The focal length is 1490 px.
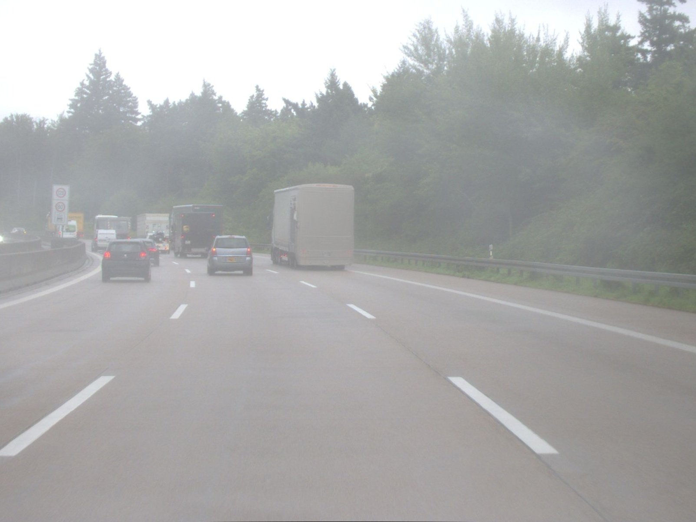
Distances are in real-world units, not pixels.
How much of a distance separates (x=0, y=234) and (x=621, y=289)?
29999 mm

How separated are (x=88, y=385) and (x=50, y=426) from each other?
3311 mm

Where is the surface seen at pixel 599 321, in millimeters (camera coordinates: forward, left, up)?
(26798, -4504, -1084)

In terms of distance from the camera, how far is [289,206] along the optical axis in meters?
67.7

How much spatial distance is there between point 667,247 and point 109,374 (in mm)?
34060

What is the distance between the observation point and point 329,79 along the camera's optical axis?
67.3m

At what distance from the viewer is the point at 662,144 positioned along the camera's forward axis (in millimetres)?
53388

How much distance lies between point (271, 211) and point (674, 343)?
154 ft

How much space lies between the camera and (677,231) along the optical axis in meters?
45.9

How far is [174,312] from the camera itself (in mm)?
28886

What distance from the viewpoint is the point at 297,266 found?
67.6 m

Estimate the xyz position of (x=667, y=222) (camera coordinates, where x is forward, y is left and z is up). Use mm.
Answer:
(49188, -10510, 1262)

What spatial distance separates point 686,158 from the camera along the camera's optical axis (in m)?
49.1

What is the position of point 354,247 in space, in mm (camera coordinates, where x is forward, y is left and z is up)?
(67907, -288, 593)

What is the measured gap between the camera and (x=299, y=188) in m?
67.7

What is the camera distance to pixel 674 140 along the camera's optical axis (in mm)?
54476
